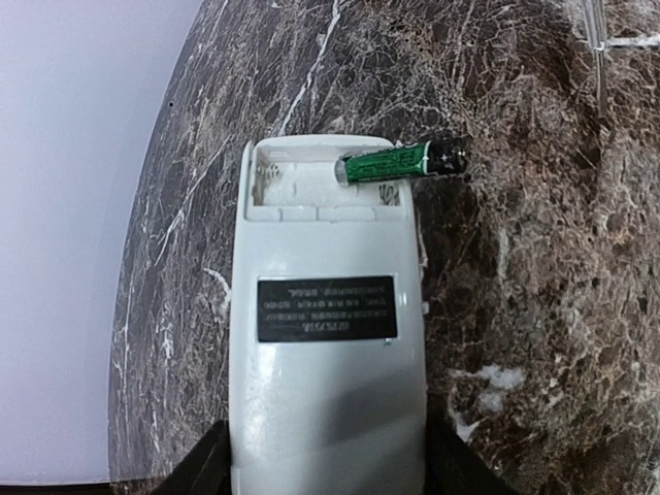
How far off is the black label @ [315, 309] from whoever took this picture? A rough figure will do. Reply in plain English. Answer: Maybe 9cm.
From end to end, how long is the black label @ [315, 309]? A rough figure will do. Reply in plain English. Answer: About 4cm, I think.
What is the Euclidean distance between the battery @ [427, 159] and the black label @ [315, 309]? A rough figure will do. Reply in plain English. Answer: I get 5cm.
